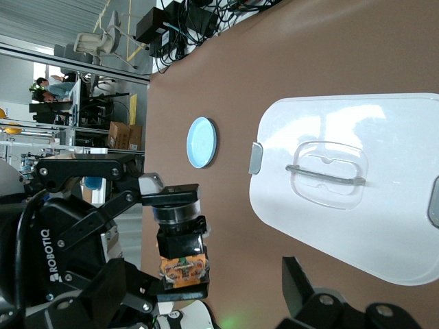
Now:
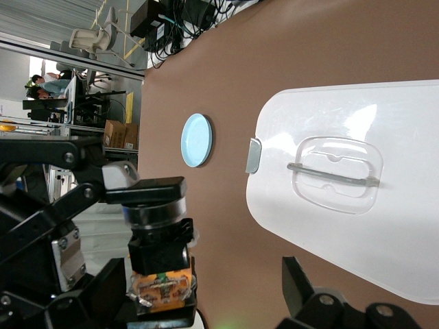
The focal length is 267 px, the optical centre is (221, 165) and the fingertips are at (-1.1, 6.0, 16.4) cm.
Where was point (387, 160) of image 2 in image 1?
[372, 162]
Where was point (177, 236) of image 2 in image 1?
[194, 229]
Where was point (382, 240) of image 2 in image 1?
[368, 232]
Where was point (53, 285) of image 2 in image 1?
[101, 267]
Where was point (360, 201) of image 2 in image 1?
[349, 198]
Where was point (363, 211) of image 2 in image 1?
[352, 207]
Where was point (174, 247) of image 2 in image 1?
[192, 238]
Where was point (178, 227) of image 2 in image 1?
[194, 223]
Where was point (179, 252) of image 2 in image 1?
[196, 241]
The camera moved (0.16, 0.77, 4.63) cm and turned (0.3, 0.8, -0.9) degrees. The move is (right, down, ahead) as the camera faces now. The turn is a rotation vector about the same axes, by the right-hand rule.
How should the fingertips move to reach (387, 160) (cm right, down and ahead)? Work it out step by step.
In image 1: (372, 162)
Lens distortion: small
Without the rotation = (372, 162) rotated by (-0.3, -0.8, 0.9) degrees = (367, 166)
Shift in x = 367 - 387 = -20 px
Pixels from centre = 367 - 221 = 146 px
Depth = (focal length * move right - pixels from centre * move ahead) / shift = (267 * 0.16 - 146 * 4.63) / (-20) = (42.72 - 675.98) / (-20) = -633.26 / (-20) = 31.7 cm
Right of the camera: about 20.1 cm
Down from the camera: about -0.6 cm
From the fingertips = (right, down, depth) - fingertips = (20.1, -0.6, 31.7) - (-1.1, 6.0, 16.4) = (21.2, -6.6, 15.3) cm
Between the fingers? no
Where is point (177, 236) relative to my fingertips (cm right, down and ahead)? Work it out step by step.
In image 1: (194, 229)
Lens distortion: small
Without the rotation = (194, 229) rotated by (-0.3, -0.8, 0.9) degrees = (189, 230)
Shift in x = 189 - 177 = 12 px
Pixels from centre = 189 - 221 = -32 px
Depth = (focal length * move right - pixels from centre * move ahead) / shift = (267 * 0.16 - (-32) * 4.63) / 12 = (42.72 - (-148.16)) / 12 = 190.88 / 12 = 15.9 cm
Right of the camera = (x - centre x) * depth / focal length = (177 - 221) * 15.9 / 267 = -2.6 cm
Down from the camera = (y - centre y) * depth / focal length = (236 - 165) * 15.9 / 267 = 4.2 cm
From the fingertips = (right, down, depth) - fingertips = (-2.6, 4.2, 15.9) - (-1.1, 6.0, 16.4) = (-1.5, -1.8, -0.5) cm
Between the fingers? maybe
